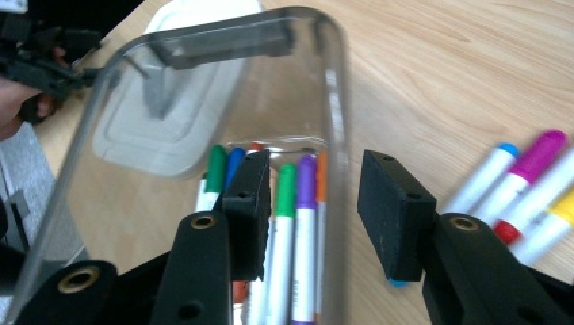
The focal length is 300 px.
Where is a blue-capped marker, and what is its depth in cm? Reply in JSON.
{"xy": [501, 159], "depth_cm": 21.2}
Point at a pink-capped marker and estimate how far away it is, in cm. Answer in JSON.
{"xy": [535, 160], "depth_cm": 20.4}
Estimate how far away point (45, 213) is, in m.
0.163
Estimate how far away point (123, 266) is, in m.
0.286
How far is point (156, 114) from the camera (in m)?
0.334
